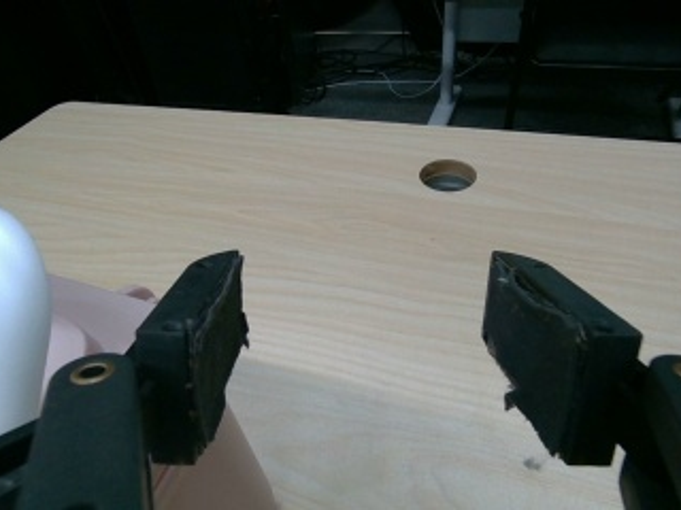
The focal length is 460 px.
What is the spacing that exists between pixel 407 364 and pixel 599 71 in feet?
3.403

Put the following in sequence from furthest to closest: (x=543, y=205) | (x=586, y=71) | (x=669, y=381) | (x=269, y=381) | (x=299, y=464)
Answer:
(x=586, y=71) > (x=543, y=205) > (x=269, y=381) > (x=299, y=464) > (x=669, y=381)

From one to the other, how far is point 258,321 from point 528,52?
3.412 ft

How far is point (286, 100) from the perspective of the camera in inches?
70.20

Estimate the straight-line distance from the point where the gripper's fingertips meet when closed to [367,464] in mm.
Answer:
169

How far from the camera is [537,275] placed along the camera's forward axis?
8.7cm

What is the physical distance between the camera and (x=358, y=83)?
1.923m

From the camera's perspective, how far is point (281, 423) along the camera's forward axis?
265 mm

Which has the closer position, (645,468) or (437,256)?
(645,468)

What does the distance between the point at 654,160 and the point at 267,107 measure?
142.7 cm

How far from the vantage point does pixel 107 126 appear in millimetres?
559

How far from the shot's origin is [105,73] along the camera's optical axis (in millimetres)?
1448

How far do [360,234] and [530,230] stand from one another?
0.425 ft

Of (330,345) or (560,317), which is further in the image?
(330,345)

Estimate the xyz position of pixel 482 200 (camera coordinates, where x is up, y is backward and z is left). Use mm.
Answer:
(45, -388, -117)

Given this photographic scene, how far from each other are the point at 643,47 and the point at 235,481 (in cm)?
121.0

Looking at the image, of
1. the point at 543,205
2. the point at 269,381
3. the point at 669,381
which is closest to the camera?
the point at 669,381

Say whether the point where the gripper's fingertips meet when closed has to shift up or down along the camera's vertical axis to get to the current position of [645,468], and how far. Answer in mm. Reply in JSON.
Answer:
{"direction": "down", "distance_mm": 23}

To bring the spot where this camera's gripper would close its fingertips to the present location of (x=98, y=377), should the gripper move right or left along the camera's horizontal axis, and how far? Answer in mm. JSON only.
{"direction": "left", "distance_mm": 39}

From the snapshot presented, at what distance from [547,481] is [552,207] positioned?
217 millimetres

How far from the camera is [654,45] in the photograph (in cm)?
100.7

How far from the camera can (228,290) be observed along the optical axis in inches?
3.44

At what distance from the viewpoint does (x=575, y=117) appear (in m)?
1.592

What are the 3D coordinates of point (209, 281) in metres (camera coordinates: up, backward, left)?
(-0.005, -0.086, 0.025)

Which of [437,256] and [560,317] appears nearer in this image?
[560,317]

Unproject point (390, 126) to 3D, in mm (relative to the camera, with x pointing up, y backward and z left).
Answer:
(136, -490, -52)

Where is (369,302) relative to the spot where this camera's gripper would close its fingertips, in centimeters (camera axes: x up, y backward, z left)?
(-2.7, -21.0, -1.5)
